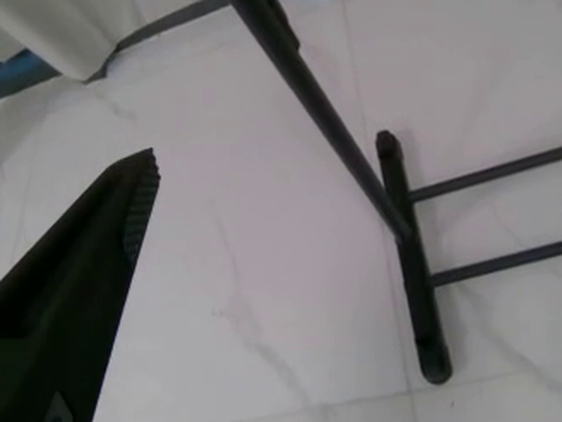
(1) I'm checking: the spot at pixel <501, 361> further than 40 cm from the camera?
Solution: yes
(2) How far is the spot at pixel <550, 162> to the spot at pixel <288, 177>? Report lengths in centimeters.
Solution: Looks like 43.4 cm.
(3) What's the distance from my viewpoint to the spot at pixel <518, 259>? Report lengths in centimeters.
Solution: Estimated at 76.0 cm.
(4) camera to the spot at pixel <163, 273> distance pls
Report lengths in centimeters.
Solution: Roughly 101.9 cm from the viewpoint.
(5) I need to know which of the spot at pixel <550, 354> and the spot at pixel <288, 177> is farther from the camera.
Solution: The farther one is the spot at pixel <288, 177>.
